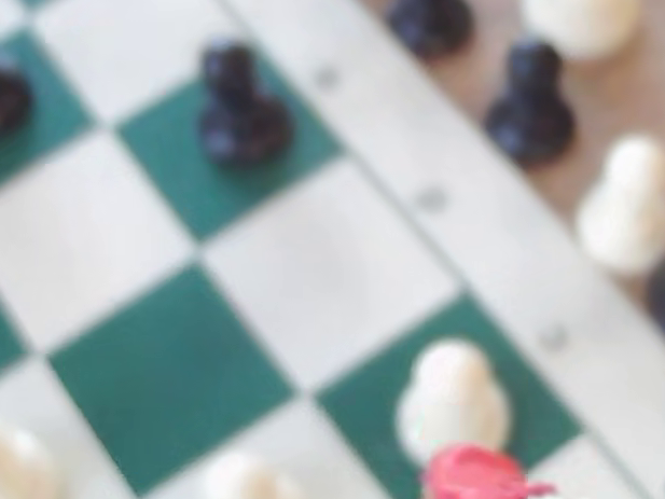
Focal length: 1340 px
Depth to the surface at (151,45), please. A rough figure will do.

282 millimeters

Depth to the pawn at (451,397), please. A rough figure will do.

215 millimeters

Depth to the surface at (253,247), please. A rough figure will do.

258 millimeters

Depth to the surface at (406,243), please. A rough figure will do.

256 millimeters

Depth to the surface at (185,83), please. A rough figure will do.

276 millimeters

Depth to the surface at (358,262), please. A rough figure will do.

255 millimeters

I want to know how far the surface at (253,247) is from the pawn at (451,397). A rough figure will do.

60 millimeters

